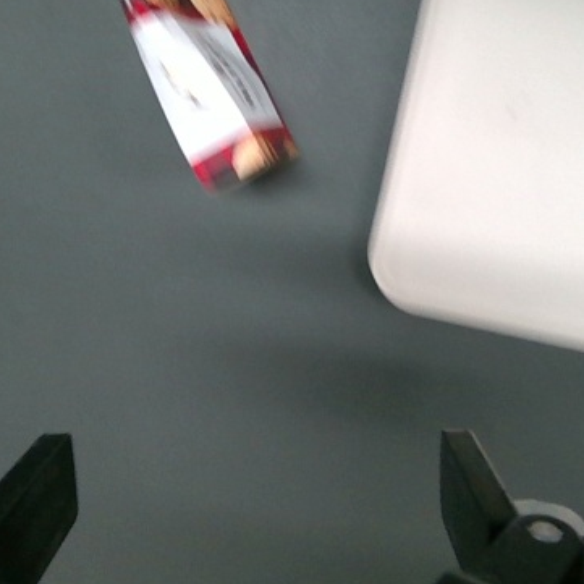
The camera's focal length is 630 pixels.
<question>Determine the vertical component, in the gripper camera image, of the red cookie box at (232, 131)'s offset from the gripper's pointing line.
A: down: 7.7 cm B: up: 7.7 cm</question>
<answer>B</answer>
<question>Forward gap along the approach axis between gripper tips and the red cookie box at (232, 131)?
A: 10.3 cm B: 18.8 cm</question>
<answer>B</answer>
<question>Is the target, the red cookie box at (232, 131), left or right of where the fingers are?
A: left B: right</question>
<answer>A</answer>
